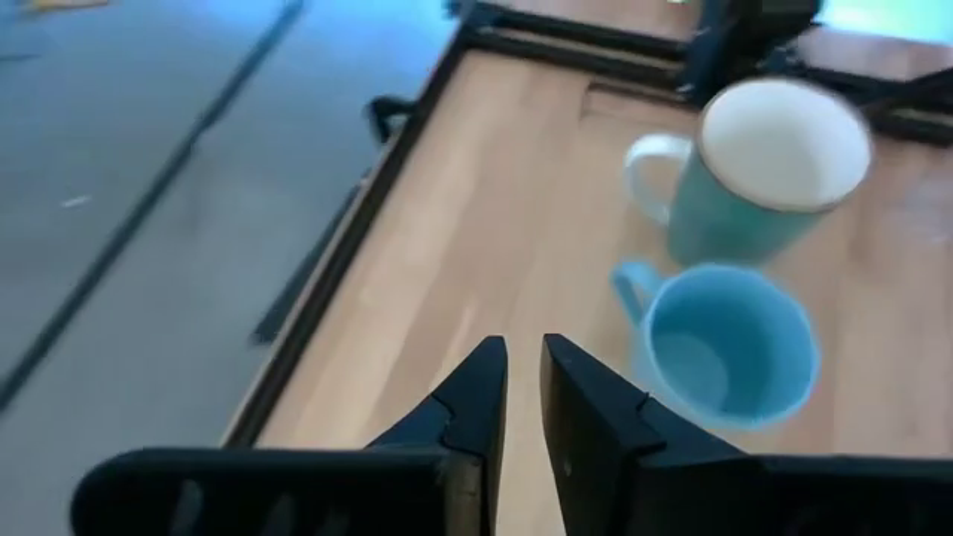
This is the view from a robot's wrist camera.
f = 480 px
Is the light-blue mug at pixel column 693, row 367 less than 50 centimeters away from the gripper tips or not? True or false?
True
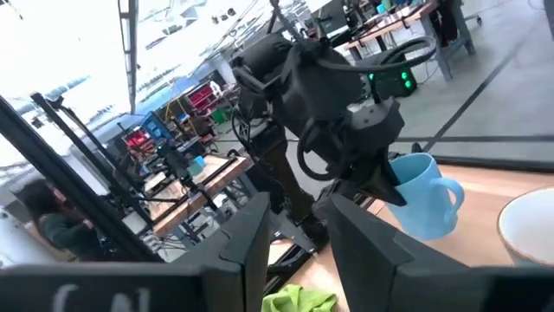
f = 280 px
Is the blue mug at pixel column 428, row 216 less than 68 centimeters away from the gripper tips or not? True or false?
True
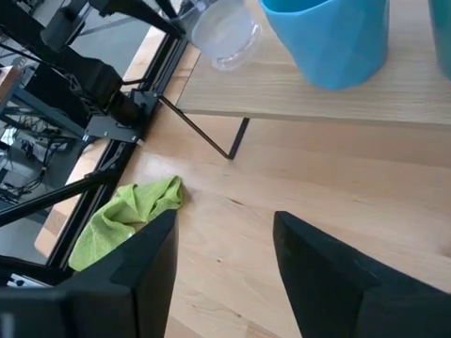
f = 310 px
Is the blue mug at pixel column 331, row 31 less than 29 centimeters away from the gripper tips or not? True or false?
True
